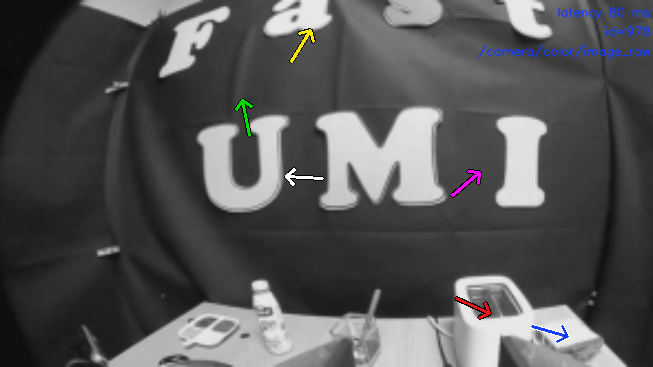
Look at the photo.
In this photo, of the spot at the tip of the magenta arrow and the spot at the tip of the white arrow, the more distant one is the spot at the tip of the white arrow.
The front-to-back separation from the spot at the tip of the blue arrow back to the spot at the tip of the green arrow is 0.579 m.
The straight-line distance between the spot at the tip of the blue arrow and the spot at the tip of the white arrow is 0.862 m.
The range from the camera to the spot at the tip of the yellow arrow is 0.882 m.
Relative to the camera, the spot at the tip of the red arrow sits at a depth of 0.386 m.
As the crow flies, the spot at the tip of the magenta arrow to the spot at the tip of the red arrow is 0.505 m.
